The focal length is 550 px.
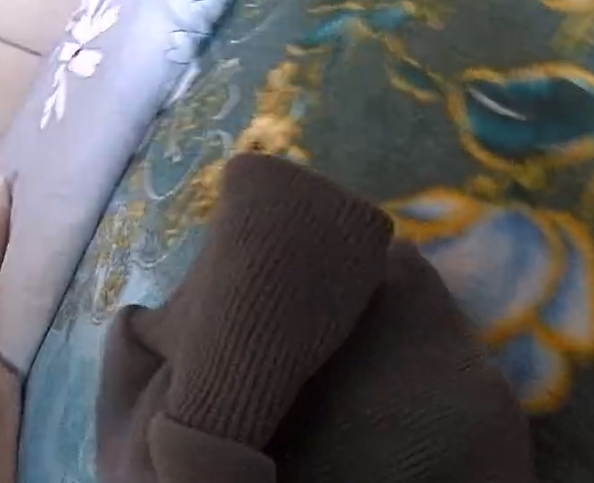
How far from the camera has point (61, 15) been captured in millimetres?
1276

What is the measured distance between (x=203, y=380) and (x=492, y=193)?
0.270ft

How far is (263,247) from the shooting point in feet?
0.287

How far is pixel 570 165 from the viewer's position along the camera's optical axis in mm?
113

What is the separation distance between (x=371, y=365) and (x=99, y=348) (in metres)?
0.245

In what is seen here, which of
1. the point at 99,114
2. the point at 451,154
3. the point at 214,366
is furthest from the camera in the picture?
the point at 99,114

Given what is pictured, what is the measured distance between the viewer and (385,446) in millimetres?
86

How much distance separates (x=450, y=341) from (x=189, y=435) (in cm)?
4.8

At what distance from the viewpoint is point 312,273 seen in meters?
0.088

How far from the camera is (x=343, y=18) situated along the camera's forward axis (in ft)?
0.691

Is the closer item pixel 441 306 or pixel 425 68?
pixel 441 306

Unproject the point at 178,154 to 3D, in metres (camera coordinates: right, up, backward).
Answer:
(-0.063, 0.049, -0.295)

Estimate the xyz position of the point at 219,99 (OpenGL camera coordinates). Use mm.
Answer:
(-38, 75, -278)

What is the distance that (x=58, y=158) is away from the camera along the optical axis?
1.318ft

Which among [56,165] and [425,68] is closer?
[425,68]

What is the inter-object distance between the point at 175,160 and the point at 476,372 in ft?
0.771

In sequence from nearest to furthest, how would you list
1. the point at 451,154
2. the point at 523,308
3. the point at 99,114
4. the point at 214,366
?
the point at 214,366 → the point at 523,308 → the point at 451,154 → the point at 99,114

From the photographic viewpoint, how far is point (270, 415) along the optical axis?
8.2 centimetres

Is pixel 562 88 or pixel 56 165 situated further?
pixel 56 165

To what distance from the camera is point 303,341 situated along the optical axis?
0.086 meters

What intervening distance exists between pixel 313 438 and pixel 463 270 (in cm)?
5.7

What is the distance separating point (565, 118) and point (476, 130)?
0.026 metres

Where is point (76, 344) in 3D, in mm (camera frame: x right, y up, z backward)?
(-145, -62, -339)
